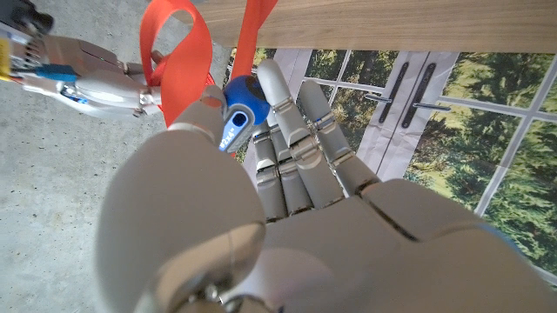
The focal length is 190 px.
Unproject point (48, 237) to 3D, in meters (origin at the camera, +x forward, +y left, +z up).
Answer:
(0.674, 0.785, -0.245)

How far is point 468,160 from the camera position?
333mm

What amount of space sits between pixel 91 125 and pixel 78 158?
0.373 ft

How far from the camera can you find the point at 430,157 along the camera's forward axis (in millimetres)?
366

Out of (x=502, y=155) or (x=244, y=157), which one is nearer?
(x=502, y=155)

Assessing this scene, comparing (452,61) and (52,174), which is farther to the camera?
(52,174)

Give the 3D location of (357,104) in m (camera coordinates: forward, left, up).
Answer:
(0.467, -0.200, 0.125)

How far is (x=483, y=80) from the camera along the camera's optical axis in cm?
33.1

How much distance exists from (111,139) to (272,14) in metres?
0.69

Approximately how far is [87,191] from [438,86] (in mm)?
1076

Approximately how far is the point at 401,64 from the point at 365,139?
16.0 cm

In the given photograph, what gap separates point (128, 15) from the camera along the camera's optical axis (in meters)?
0.63

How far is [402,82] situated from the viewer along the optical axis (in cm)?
40.9

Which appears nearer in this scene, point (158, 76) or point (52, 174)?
point (158, 76)

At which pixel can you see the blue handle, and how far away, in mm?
(241, 107), 119 mm

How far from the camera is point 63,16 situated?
542 mm

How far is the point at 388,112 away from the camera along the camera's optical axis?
0.42 metres

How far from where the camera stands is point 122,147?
73.4cm
